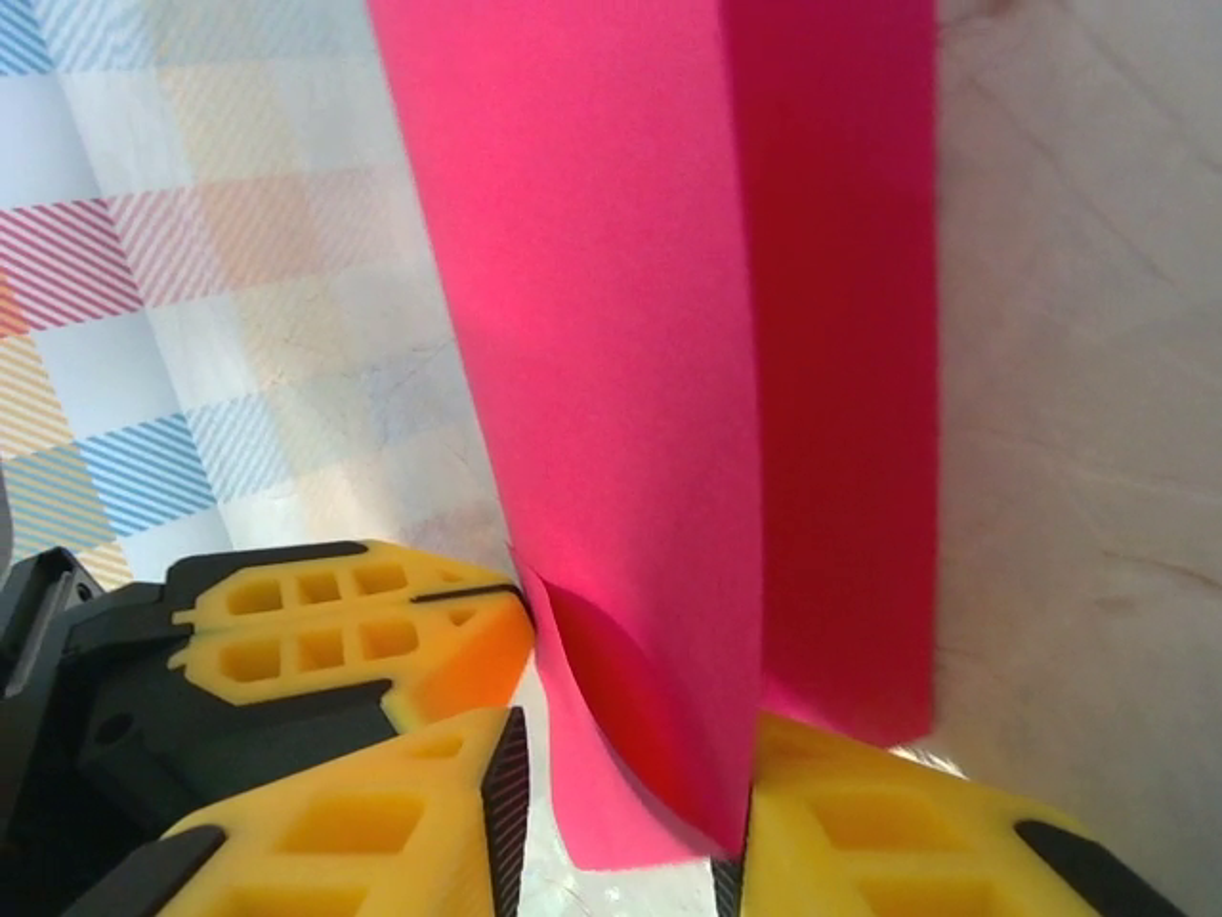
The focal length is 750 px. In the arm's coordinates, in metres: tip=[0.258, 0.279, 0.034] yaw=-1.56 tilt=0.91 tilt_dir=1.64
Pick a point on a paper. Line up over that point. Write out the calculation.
Paper: at (631, 383)
Going straight down, the gripper lands at: (680, 702)
Error right in the image ≈ -0.018 m
Error up in the image ≈ 0.038 m
Image right, in the arm's axes = (cos(yaw), sin(yaw)) = (cos(-1.56), sin(-1.56)) = (0.011, -1.000)
Image up, in the arm's axes = (-sin(yaw), cos(yaw)) = (1.000, 0.011)
Move = error right × image right + error up × image up = -0.018 × (0.011, -1.000) + 0.038 × (1.000, 0.011) = (0.038, 0.018) m
Target = tip + move = (0.258, 0.279) + (0.038, 0.018) = (0.296, 0.297) m
Length of the move = √(0.038² + 0.018²) = 0.042 m
Lined up already (within 0.02 m)? 0.042 ≥ 0.02, so no
